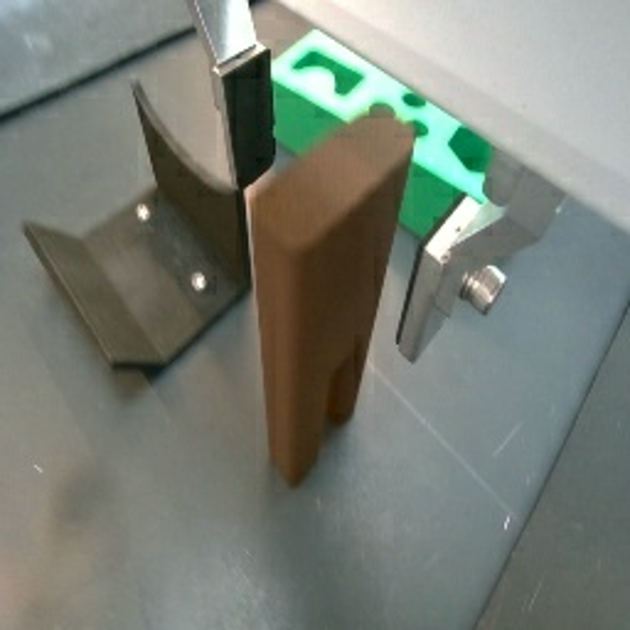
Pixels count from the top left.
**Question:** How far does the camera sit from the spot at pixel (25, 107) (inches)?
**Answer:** 15.0 inches

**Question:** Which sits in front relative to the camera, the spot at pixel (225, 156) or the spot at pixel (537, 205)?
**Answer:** the spot at pixel (537, 205)

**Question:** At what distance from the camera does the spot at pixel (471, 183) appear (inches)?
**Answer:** 10.9 inches

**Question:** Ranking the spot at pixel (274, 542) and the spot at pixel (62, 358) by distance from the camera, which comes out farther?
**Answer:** the spot at pixel (62, 358)

